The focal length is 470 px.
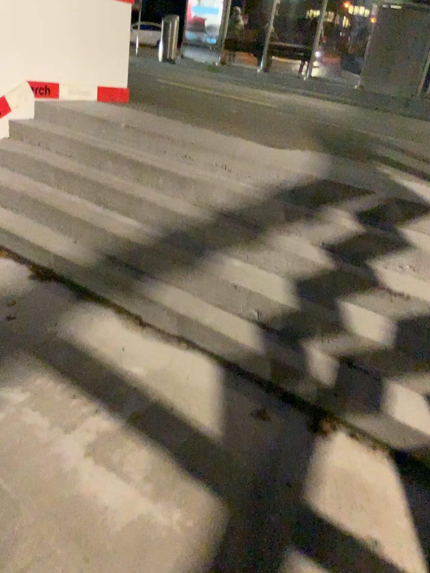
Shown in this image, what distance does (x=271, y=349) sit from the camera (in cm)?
239

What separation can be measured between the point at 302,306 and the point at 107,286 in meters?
1.16

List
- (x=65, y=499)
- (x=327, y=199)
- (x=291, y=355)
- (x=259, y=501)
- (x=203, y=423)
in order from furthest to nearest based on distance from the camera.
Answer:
(x=327, y=199) → (x=291, y=355) → (x=203, y=423) → (x=259, y=501) → (x=65, y=499)

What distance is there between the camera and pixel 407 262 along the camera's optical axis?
258 cm

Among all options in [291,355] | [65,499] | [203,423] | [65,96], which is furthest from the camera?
[65,96]

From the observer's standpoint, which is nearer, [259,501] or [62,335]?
[259,501]

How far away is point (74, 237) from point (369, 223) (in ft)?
6.34

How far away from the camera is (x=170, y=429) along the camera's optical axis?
1.99 meters

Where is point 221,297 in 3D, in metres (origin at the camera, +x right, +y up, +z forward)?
(0.04, -0.10, 2.66)

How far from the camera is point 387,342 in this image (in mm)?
2316

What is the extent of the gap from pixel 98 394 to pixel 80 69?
374cm

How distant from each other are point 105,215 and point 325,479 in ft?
7.33

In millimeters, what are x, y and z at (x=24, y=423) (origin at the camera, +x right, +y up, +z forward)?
(-767, -578, 1918)

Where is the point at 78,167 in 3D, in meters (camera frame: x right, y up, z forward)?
(-1.05, 0.87, 3.67)

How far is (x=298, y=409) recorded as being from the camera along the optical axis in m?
2.21

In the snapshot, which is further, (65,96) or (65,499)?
(65,96)

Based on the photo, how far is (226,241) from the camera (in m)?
2.95

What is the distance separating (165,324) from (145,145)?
1798 mm

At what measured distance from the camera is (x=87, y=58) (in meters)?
4.75

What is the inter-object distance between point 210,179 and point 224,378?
1532mm

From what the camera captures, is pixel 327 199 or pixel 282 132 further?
pixel 282 132

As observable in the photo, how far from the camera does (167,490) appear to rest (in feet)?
5.66

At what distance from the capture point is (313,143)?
470 centimetres
